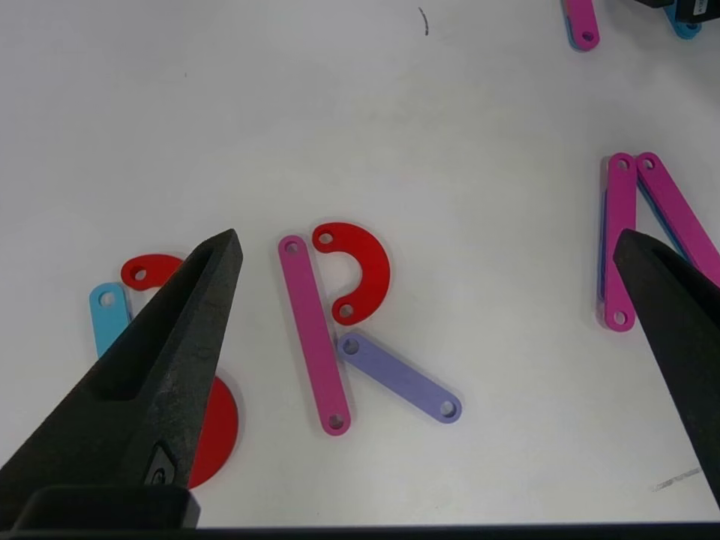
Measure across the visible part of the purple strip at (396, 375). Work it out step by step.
Real span ~ 8.9 cm
Endpoints: (339, 339), (459, 416)
Span in pixels = sqrt((459 - 339)**2 + (416 - 339)**2) = 143 px
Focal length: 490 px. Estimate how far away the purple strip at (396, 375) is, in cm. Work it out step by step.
Depth = focal length * real span / span in pixels = 490 * 8.9 / 143 = 30.5 cm
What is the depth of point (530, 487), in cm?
29.4
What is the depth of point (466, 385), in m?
0.308
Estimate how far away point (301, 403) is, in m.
0.297
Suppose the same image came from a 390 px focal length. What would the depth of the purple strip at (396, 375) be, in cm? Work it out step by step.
Depth = focal length * real span / span in pixels = 390 * 8.9 / 143 = 24.3 cm
